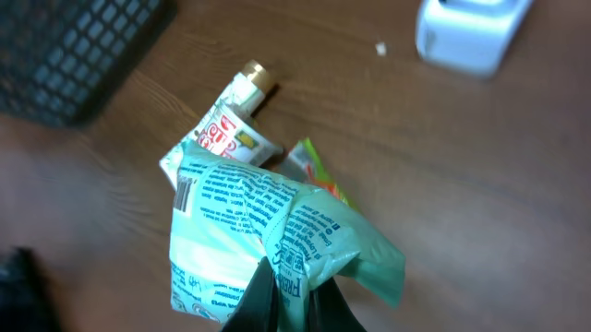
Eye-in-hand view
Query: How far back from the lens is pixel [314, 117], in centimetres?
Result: 39.3 centimetres
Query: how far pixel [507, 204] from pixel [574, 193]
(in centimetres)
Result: 5.2 centimetres
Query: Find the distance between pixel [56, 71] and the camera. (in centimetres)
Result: 48.6 centimetres
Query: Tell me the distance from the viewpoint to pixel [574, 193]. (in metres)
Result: 0.264 metres
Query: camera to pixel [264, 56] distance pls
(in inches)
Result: 18.4 inches
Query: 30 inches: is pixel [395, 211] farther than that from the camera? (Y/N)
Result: N
